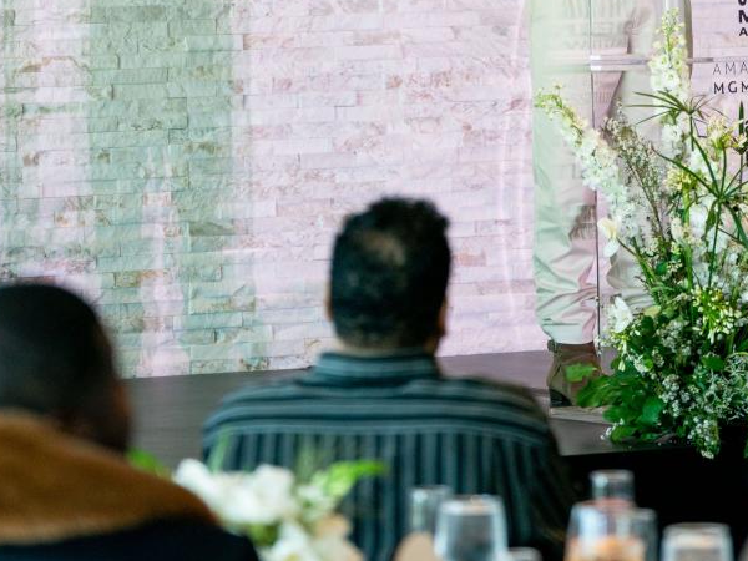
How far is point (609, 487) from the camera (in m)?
4.625
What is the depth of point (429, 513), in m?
4.328
